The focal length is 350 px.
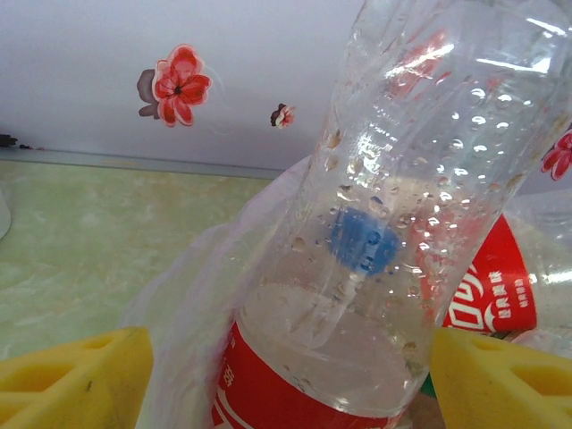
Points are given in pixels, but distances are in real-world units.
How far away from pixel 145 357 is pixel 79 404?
0.029m

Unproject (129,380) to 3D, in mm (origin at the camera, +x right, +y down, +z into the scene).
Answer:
(-36, 38, 79)

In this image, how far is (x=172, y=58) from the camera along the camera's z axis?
16.45 inches

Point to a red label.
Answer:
(290, 391)

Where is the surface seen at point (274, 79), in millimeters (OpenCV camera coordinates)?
(-15, -183, 474)

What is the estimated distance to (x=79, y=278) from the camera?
1.241 ft

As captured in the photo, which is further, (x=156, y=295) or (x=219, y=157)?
(x=219, y=157)

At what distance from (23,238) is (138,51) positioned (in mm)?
245

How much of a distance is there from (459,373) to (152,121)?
19.17 inches

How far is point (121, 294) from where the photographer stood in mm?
385

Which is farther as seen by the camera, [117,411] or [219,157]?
[219,157]

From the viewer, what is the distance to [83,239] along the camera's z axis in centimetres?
40.5

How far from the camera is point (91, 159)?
486 millimetres

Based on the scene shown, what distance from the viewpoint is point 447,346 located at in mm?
87

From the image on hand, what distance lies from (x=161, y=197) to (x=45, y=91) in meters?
0.180

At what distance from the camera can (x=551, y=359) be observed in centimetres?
7.4

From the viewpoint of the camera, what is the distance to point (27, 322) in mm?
337

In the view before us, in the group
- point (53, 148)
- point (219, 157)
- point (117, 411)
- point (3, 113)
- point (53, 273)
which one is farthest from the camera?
point (219, 157)
